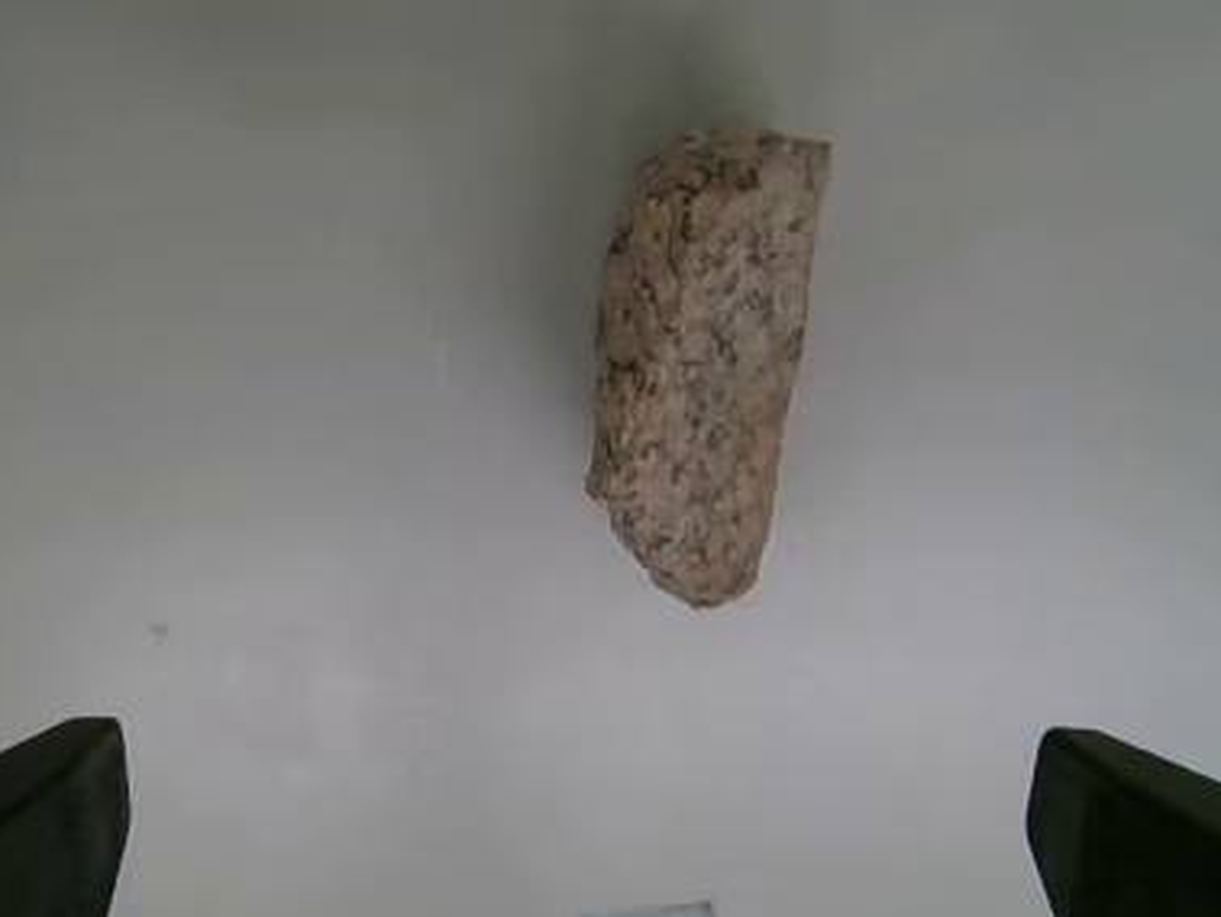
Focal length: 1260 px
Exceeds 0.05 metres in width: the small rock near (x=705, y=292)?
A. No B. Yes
A. No
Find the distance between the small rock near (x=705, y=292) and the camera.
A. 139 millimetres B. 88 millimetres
A. 139 millimetres
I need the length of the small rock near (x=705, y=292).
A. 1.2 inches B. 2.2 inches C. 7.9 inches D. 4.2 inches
B. 2.2 inches
